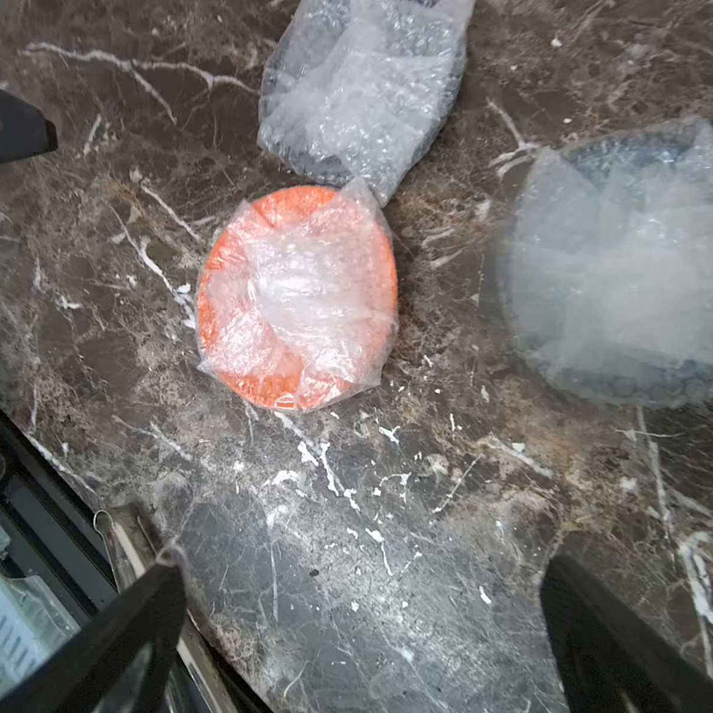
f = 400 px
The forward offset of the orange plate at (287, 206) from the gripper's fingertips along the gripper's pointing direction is 24 cm.
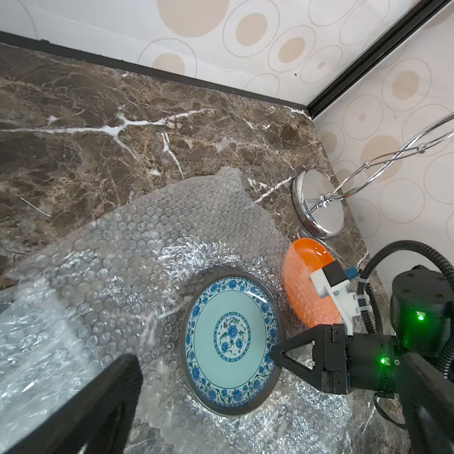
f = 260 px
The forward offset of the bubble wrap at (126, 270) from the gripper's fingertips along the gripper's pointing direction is 17 cm.
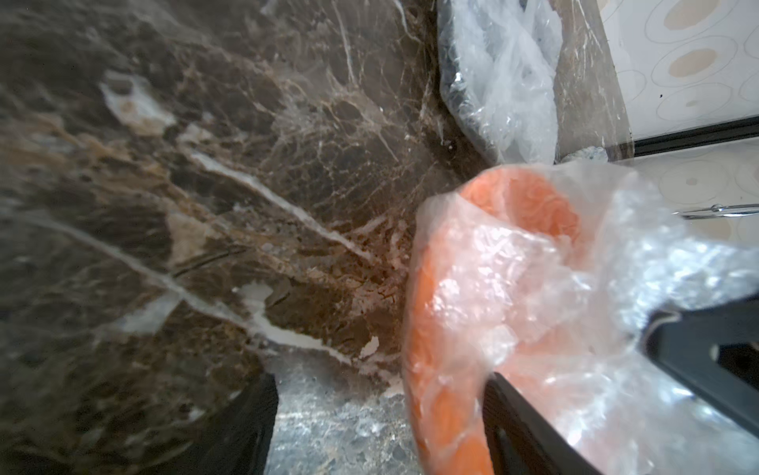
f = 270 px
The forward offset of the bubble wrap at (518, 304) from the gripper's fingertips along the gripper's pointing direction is 2 cm.
